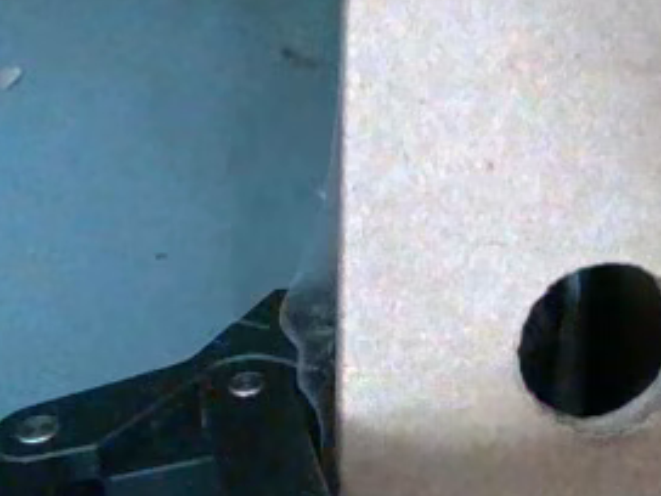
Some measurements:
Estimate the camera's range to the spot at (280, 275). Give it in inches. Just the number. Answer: 10.5
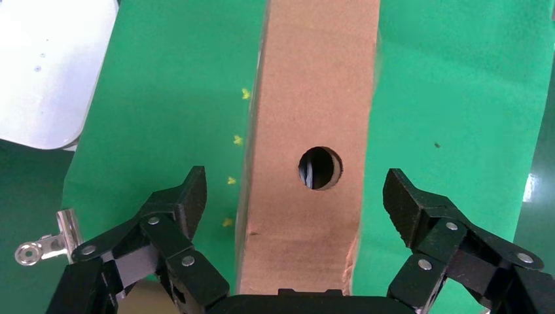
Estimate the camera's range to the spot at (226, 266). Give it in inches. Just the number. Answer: 14.6
